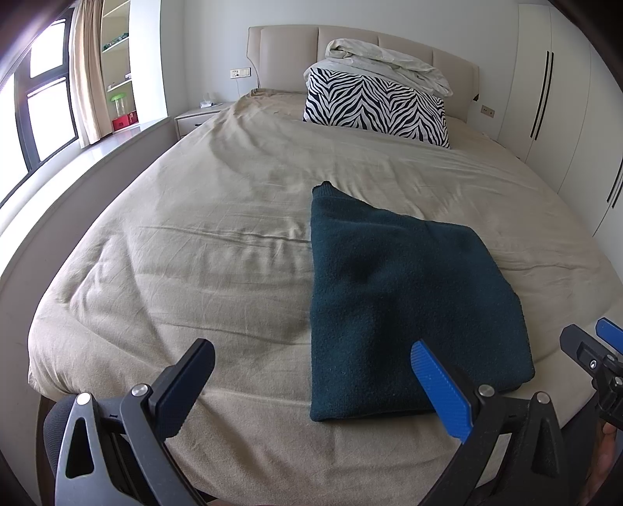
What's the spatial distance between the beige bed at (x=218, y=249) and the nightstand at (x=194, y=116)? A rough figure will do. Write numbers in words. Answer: one hundred sixty-seven centimetres
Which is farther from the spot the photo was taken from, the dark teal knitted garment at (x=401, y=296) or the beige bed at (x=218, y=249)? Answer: the beige bed
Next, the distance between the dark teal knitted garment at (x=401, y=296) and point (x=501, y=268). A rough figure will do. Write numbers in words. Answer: twenty-five centimetres
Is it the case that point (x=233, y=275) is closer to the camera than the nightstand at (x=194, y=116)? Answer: yes
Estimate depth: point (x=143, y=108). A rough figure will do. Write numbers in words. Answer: one hundred twenty-three centimetres
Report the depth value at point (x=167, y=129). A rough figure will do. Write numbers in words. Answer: one hundred thirty centimetres
